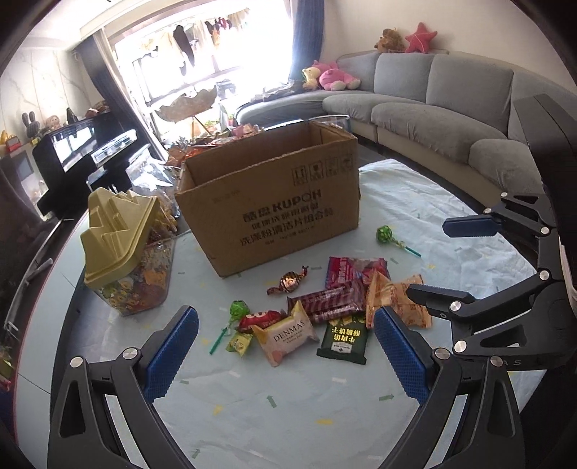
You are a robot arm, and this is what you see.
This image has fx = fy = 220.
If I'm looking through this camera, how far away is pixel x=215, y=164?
It's roughly 13.6 in from the lens.

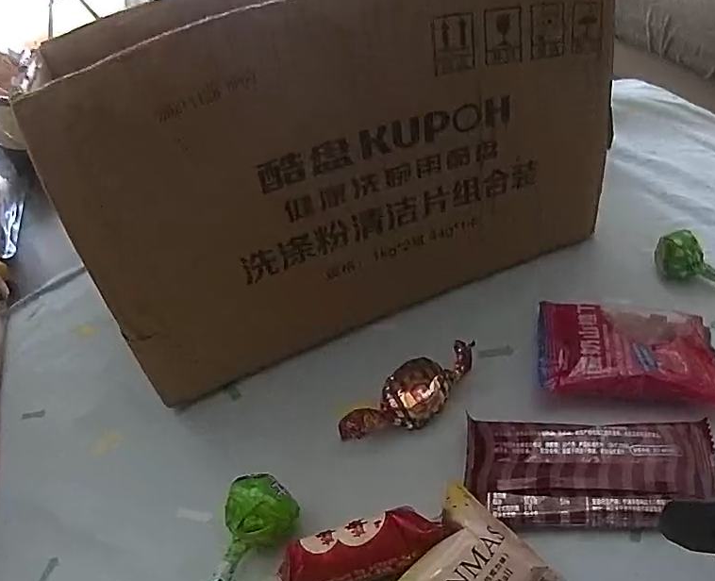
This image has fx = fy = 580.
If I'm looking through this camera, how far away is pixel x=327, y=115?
It's roughly 7.7 in from the lens.

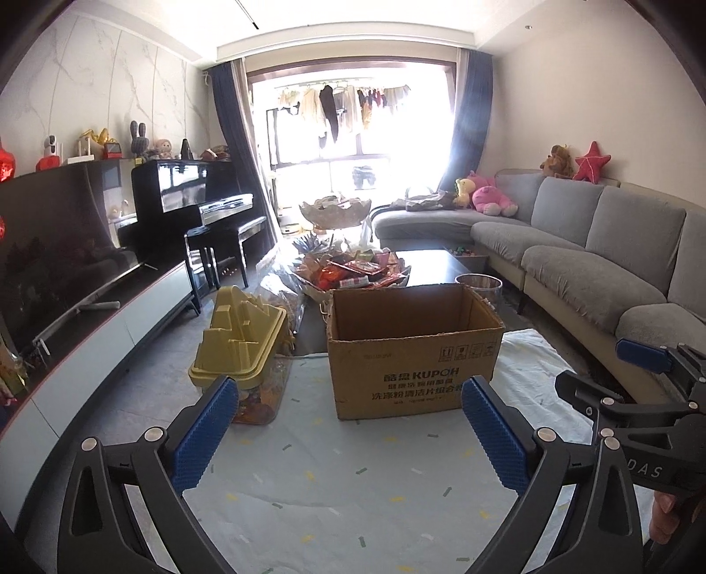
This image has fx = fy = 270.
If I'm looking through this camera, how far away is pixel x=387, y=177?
It's roughly 157.9 in from the lens.

